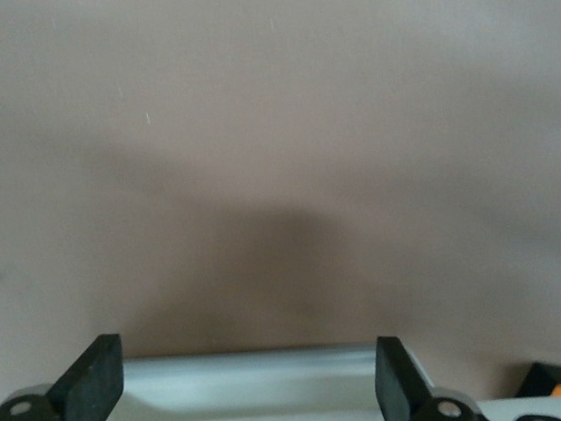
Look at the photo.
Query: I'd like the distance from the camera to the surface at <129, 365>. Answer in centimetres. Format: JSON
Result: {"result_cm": 37}
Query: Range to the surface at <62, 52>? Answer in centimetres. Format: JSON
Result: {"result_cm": 29}
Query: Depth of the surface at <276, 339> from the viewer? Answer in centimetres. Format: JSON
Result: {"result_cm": 39}
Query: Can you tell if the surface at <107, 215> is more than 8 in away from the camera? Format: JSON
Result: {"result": true}
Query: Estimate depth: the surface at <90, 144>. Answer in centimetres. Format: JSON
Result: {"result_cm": 31}
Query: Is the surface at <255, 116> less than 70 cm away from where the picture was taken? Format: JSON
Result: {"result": true}
